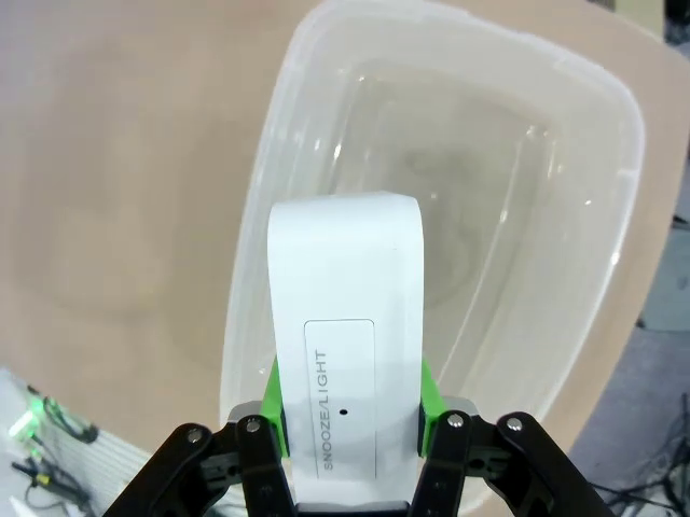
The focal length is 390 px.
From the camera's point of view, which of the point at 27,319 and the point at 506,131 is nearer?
the point at 506,131

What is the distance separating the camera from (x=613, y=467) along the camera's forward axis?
4.448 feet

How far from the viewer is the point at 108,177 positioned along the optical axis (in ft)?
1.105

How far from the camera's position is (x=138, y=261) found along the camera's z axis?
35.6 centimetres

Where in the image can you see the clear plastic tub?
(620,152)

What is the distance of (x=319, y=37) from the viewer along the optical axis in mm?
188

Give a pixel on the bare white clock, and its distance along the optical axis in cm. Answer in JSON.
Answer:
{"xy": [347, 355], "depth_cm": 11.5}

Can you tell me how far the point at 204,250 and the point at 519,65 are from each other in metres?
0.292

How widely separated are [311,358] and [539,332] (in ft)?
0.694

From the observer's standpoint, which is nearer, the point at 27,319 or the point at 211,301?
the point at 211,301

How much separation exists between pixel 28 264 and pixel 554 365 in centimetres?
57.3

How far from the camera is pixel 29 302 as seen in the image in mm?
406

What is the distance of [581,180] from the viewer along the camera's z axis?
231mm

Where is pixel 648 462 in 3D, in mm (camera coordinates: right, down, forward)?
(1474, 953, 1327)

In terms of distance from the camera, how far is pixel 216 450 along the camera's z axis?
100 mm

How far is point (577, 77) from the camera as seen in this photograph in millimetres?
174

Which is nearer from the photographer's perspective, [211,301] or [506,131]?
[506,131]

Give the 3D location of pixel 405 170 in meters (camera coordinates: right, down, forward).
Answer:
(0.046, -0.075, 0.296)

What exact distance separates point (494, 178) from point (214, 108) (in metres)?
0.238
